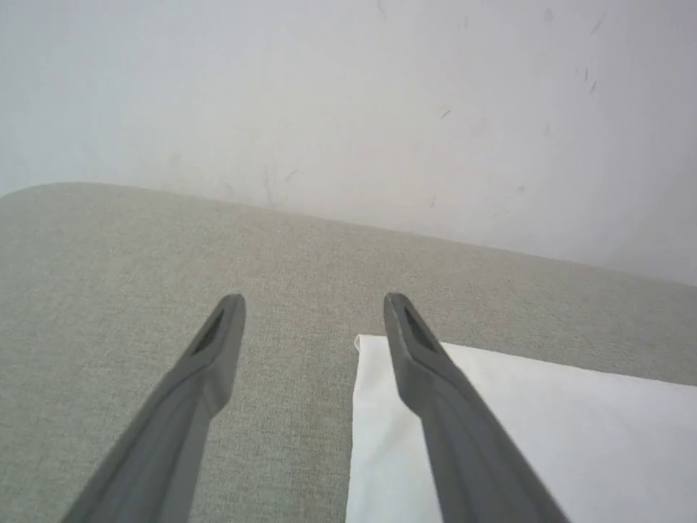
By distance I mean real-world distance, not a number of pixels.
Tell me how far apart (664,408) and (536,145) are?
1.252 feet

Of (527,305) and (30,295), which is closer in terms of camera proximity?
(30,295)

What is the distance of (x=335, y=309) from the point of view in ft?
0.952

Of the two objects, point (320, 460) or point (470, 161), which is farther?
point (470, 161)

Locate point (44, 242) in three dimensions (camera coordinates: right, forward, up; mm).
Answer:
(-269, 296, 17)

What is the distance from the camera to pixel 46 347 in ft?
0.691

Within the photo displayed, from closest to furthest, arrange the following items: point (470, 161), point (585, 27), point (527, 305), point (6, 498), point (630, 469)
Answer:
point (6, 498) < point (630, 469) < point (527, 305) < point (585, 27) < point (470, 161)

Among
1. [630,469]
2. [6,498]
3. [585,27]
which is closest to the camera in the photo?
[6,498]

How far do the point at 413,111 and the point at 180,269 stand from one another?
37.5 centimetres

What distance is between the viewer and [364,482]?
18.8 cm

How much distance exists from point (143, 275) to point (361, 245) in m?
0.216

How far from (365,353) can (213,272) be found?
0.483ft

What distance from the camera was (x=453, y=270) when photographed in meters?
0.378

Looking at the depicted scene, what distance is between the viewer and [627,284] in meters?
0.415

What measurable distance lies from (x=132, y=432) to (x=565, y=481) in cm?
23.6

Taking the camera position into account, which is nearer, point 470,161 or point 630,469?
point 630,469

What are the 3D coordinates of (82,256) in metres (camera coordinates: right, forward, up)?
(-0.225, 0.287, 0.004)

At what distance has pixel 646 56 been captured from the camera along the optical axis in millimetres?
445

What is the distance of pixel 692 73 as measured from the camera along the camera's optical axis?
0.457 m

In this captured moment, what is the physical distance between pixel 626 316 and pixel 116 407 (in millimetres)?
432

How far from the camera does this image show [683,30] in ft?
1.399

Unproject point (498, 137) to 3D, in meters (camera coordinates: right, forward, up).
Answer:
(0.214, 0.518, 0.178)

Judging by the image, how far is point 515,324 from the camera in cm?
32.0
